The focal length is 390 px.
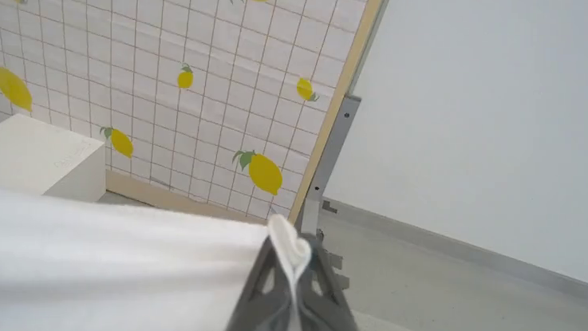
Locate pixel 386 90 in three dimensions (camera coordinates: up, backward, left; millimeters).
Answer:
(170, -937, -212)

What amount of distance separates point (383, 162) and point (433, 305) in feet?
1.288

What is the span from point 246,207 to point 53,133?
46.7 centimetres

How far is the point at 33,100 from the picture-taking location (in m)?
0.866

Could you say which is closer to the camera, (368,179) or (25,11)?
(25,11)

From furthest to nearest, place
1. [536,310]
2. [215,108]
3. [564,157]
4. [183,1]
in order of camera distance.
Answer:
[536,310] > [564,157] > [215,108] > [183,1]

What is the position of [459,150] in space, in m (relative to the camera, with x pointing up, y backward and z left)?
(0.035, -0.982, -0.403)

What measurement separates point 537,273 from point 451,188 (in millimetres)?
415

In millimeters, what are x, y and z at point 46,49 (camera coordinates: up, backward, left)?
(238, -801, 504)

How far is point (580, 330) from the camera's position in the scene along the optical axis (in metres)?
1.069

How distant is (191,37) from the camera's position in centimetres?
75.0

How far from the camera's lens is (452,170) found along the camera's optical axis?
1.011m

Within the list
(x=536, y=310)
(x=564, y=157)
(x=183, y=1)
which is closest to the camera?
(x=183, y=1)

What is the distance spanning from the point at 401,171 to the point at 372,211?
0.148 metres

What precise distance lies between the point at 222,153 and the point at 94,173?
0.999 feet

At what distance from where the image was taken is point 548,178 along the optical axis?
38.66 inches

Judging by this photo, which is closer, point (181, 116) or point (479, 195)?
point (181, 116)

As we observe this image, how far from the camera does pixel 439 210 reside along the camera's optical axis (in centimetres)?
107.0

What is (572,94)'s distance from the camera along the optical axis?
882mm

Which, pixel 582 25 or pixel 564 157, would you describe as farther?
pixel 564 157

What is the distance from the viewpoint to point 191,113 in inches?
32.50

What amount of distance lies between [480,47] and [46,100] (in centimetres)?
94.3

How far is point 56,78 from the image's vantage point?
0.830 m
